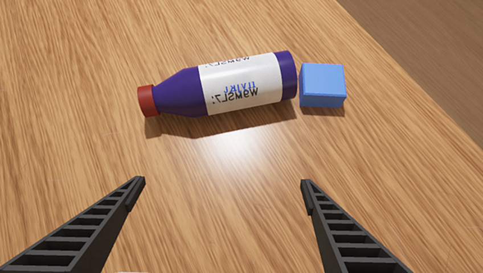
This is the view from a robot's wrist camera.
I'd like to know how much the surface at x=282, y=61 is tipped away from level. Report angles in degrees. 3°
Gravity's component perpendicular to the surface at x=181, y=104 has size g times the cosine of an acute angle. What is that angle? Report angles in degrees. 60°
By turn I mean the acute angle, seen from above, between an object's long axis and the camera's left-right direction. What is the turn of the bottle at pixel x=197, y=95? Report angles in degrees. 13°
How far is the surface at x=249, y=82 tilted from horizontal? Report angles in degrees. 35°
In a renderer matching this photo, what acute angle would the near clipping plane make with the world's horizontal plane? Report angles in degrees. 25°
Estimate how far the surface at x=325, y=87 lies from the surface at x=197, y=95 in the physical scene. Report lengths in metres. 0.12 metres
